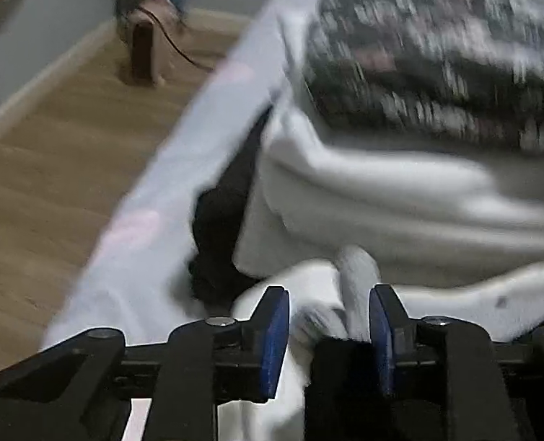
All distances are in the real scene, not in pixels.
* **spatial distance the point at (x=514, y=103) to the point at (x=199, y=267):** 235 millimetres.
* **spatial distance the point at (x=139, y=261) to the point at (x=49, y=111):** 1211 millimetres.
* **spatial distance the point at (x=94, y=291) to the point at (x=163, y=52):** 1350 millimetres.
